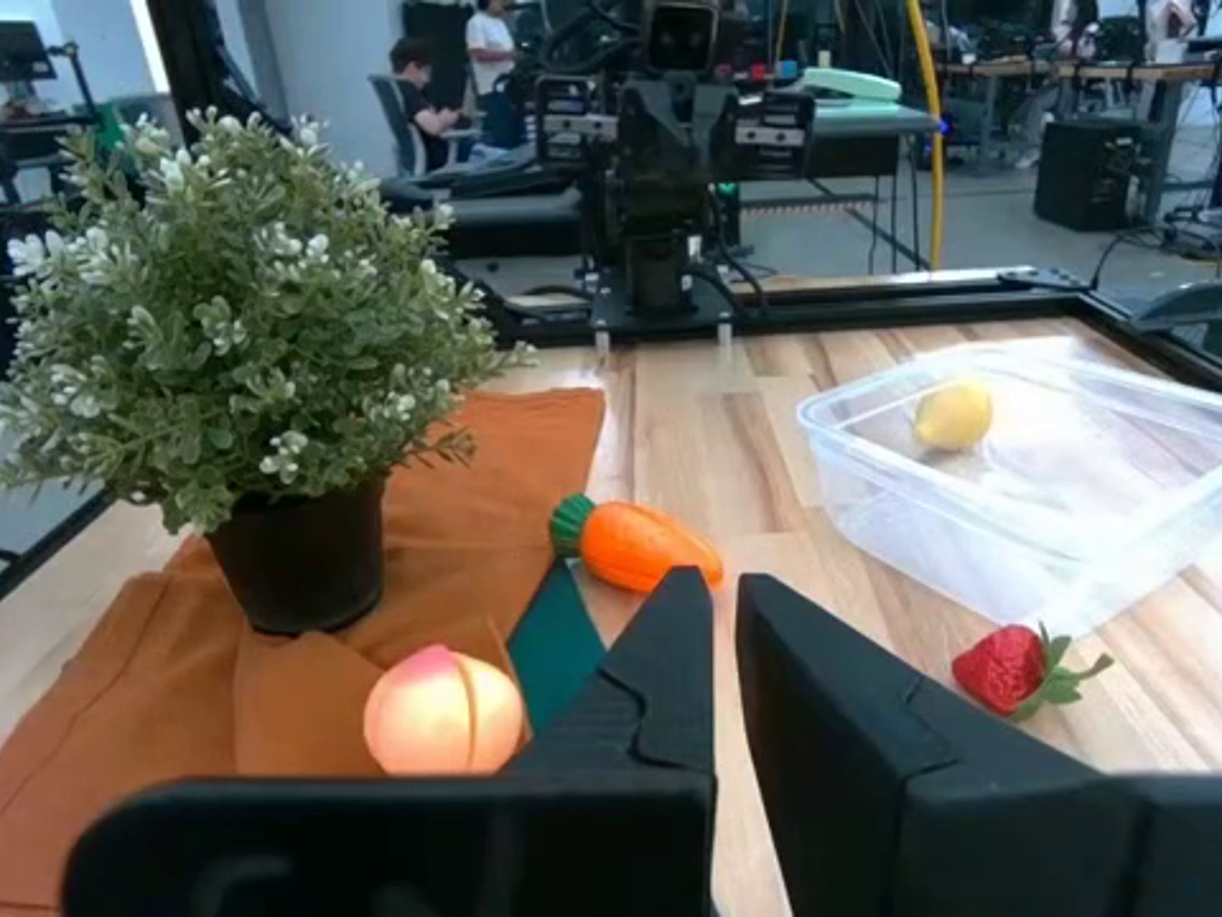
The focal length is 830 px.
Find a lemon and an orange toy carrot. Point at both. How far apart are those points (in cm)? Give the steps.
Lemon: at (955, 408), depth ≈ 48.8 cm
Orange toy carrot: at (627, 538), depth ≈ 38.8 cm
Difference across the image ≈ 20.6 cm
Depth difference = 48.8 - 38.8 = 10.0 cm
Straight-line distance = √(difference across the image² + depth difference²) = √(20.6² + 10.0²) = 22.9 cm
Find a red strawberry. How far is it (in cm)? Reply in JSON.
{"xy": [1014, 676], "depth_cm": 30.1}
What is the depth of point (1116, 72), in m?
3.832
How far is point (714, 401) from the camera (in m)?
0.610
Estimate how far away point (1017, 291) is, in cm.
76.3
